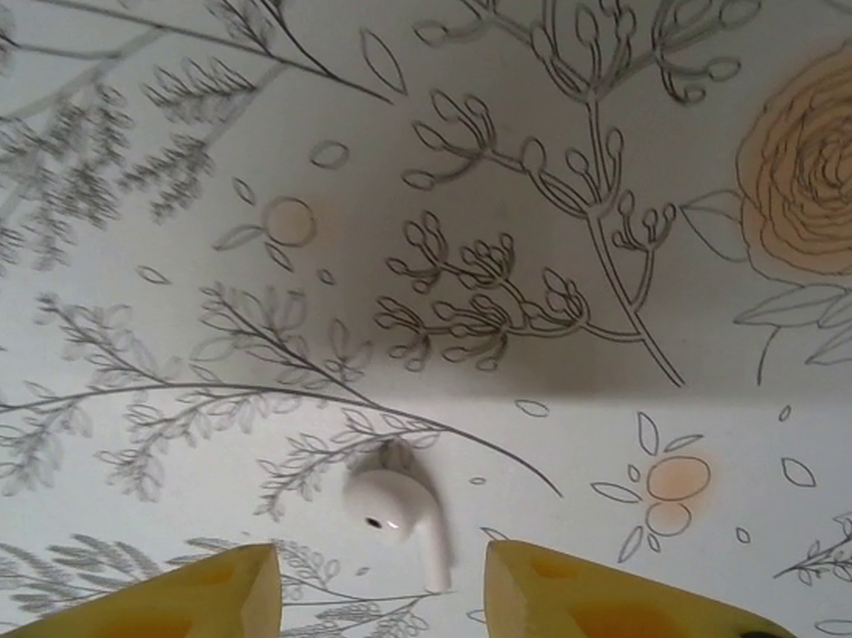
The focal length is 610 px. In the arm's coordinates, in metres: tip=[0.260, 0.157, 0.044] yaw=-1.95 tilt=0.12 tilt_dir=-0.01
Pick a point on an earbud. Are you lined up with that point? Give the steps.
Earbud: pixel (390, 503)
Spot straight below the gripper: (387, 458)
Error right in the picture ≈ 0.000 m
Error up in the picture ≈ -0.009 m
Picture right, in the arm's axes = (cos(yaw), sin(yaw)) = (cos(-1.95), sin(-1.95)) = (-0.370, -0.929)
Picture up, in the arm's axes = (-sin(yaw), cos(yaw)) = (0.929, -0.370)
Move = error right · picture right + error up · picture up = 0.000 · (-0.370, -0.929) + (-0.009) · (0.929, -0.370) = (-0.008, 0.003) m
Target = tip + move = (0.260, 0.157) + (-0.008, 0.003) = (0.252, 0.160) m
Distance to move = √((-0.008)² + 0.003²) = 0.009 m
Lined up (within 0.02 m)? 0.009 < 0.02, so yes
